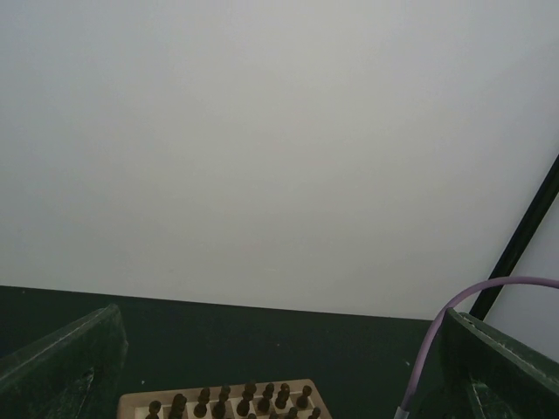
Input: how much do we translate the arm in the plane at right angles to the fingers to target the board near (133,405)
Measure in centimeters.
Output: left by 19.0 cm; down by 33.5 cm
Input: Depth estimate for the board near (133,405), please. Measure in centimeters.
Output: 42.9 cm
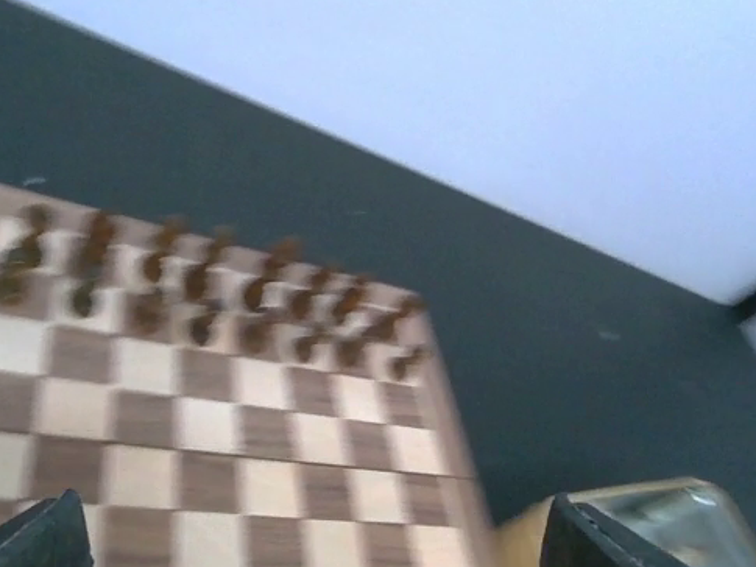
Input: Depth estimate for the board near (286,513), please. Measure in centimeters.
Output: 28.5 cm
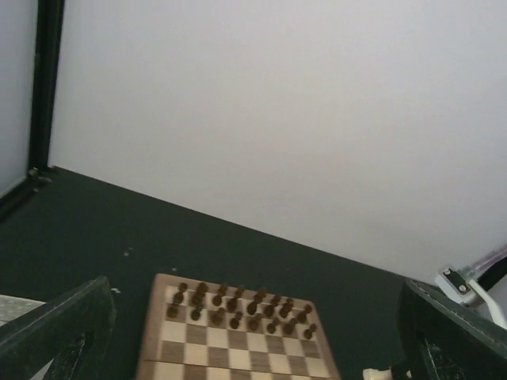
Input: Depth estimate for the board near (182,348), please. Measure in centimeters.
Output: 40.1 cm
